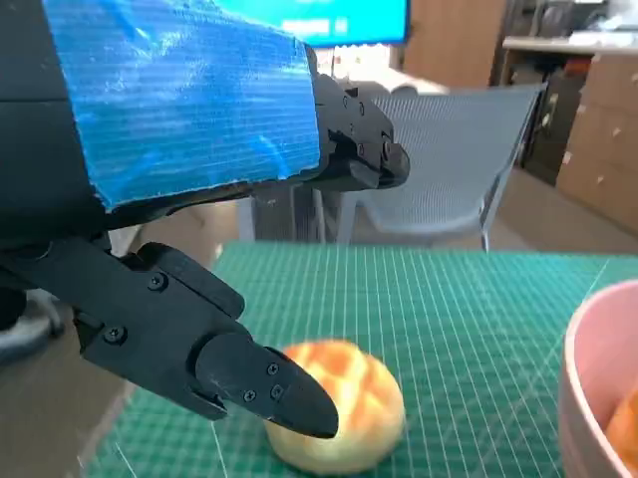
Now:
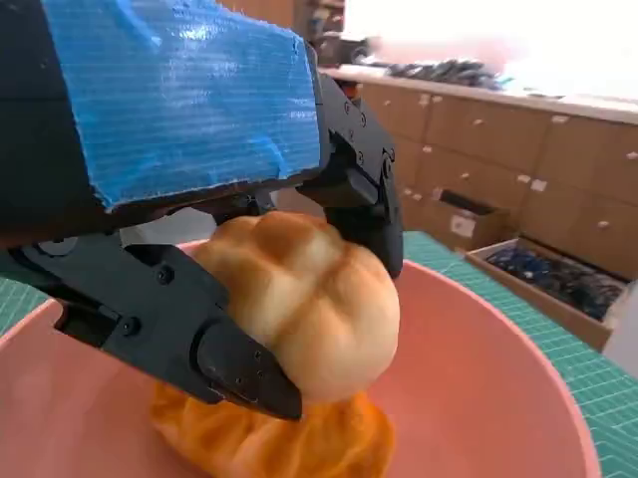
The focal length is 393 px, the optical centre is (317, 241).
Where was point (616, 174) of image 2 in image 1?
out of view
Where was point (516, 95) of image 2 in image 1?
out of view
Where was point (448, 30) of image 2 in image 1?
out of view
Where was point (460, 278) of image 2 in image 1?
out of view
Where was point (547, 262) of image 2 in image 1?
out of view
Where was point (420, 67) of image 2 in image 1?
out of view
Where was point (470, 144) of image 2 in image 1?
out of view
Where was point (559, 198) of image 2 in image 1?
out of view
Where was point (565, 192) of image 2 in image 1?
out of view
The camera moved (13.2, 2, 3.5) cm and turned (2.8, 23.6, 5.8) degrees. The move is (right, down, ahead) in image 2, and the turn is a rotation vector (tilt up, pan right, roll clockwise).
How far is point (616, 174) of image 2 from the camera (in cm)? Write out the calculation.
In image 1: out of view, so can't triangulate
Depth by eye ≈ 145.4 cm
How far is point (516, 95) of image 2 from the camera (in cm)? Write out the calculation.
In image 1: out of view, so can't triangulate
Depth by eye ≈ 181.1 cm
